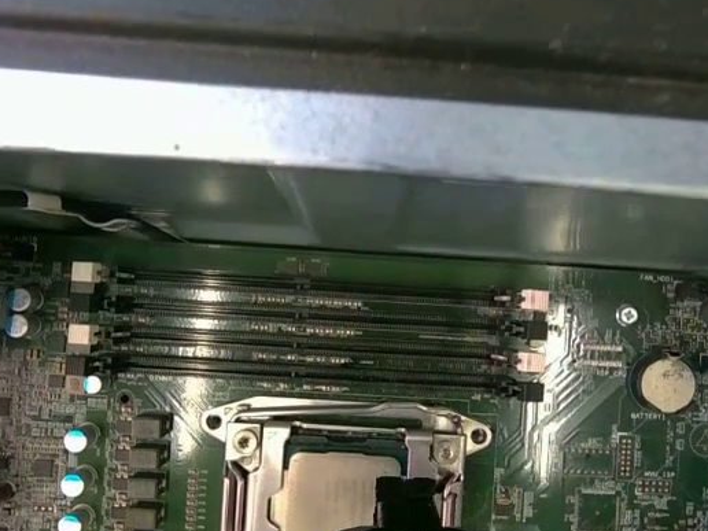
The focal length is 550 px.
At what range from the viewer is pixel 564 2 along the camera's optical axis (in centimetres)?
4.6

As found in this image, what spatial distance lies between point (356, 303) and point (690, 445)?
133 millimetres

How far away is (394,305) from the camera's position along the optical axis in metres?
0.192

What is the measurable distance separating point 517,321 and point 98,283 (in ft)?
0.456

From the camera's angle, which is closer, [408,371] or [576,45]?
[576,45]

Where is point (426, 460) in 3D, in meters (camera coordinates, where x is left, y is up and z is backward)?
(-0.025, -0.067, -0.183)

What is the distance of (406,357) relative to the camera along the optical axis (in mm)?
191

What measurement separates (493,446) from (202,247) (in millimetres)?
125

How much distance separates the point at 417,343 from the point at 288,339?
45 mm

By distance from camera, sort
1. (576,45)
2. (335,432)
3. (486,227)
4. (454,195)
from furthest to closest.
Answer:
(335,432) > (486,227) > (454,195) > (576,45)

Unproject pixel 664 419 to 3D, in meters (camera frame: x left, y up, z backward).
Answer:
(-0.114, -0.056, -0.192)

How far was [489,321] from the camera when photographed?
0.190 m

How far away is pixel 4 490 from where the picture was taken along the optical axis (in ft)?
0.605

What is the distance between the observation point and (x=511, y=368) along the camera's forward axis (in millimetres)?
185

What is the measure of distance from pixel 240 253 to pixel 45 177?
7.2 centimetres

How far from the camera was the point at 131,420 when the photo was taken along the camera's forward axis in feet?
0.625

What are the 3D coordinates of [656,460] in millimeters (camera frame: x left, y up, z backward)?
(-110, -71, -190)

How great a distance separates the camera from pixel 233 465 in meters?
0.185

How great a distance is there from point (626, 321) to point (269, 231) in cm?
13.1

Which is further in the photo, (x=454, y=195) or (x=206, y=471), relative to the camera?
(x=206, y=471)

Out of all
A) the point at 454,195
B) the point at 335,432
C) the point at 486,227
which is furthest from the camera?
the point at 335,432

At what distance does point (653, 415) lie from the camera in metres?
0.192
